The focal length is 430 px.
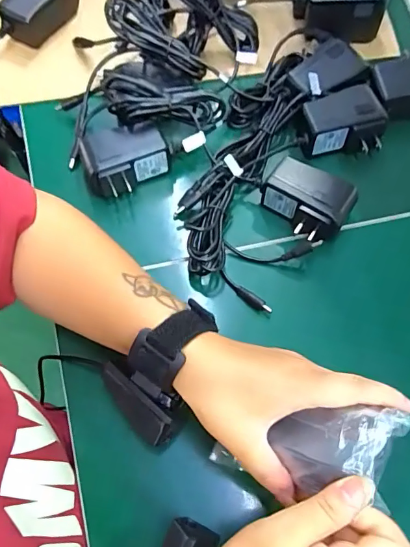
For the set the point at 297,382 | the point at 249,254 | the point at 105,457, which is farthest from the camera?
the point at 249,254

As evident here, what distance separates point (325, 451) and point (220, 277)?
19.4cm

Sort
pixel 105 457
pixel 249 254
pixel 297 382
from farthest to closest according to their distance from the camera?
1. pixel 249 254
2. pixel 105 457
3. pixel 297 382

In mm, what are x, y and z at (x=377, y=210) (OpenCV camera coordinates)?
(153, -43, 412)

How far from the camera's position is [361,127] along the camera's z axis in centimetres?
42.5

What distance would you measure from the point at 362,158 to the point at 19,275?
315mm

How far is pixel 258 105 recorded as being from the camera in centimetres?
45.6

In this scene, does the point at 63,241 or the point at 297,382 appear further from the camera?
the point at 63,241

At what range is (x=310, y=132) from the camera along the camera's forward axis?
42.0 centimetres

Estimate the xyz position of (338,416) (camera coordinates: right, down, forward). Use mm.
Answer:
(77, 85, 232)

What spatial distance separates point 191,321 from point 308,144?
0.746 ft

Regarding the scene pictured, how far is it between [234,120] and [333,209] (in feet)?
0.449

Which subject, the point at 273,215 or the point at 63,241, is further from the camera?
the point at 273,215

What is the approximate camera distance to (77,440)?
0.986 feet

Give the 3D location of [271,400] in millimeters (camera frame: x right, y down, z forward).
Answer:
(39, 77, 237)

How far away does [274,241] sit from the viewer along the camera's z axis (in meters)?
0.396

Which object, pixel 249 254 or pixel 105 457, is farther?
pixel 249 254

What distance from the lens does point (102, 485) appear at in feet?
0.923

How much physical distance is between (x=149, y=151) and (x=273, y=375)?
243mm

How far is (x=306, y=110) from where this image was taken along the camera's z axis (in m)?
0.434

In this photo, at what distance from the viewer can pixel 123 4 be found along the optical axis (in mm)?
444

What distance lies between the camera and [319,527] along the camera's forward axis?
0.585 feet

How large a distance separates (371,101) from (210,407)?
0.322 metres
